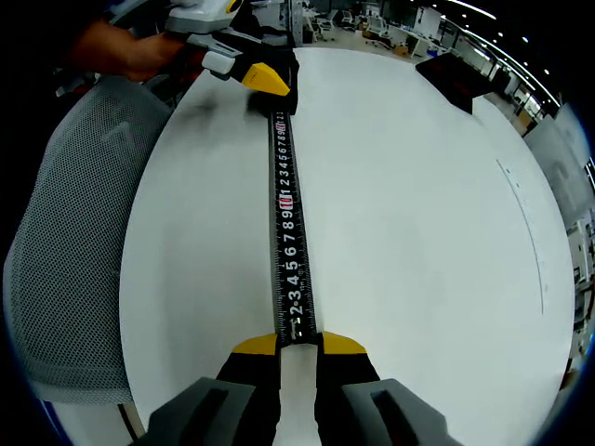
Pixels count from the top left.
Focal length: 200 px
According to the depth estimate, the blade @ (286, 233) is 138 mm from the camera.
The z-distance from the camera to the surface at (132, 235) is 152 mm.
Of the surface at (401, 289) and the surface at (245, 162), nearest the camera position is the surface at (401, 289).
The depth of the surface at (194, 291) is 134 mm.
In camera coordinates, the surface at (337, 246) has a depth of 148 mm.
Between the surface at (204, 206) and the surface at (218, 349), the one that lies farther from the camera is the surface at (204, 206).
